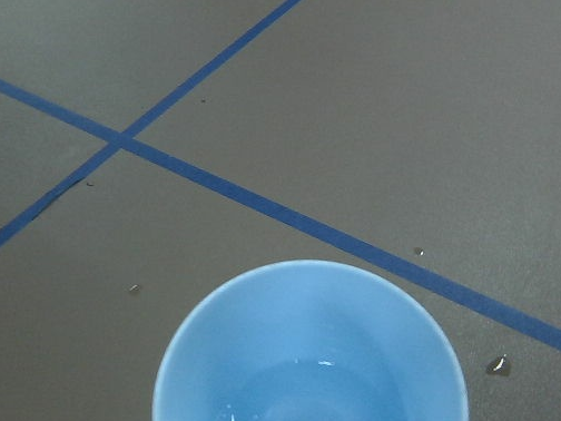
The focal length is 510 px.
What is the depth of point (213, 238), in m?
0.266
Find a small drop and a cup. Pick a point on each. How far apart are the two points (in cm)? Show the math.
Small drop: at (501, 365), depth ≈ 21.4 cm
Cup: at (311, 412), depth ≈ 19.3 cm
Difference in the image plane ≈ 8.2 cm
Depth difference = 21.4 - 19.3 = 2.1 cm
Straight-line distance = √(difference in the image plane² + depth difference²) = √(8.2² + 2.1²) = 8.5 cm
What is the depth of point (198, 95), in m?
0.343
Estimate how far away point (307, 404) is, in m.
0.194
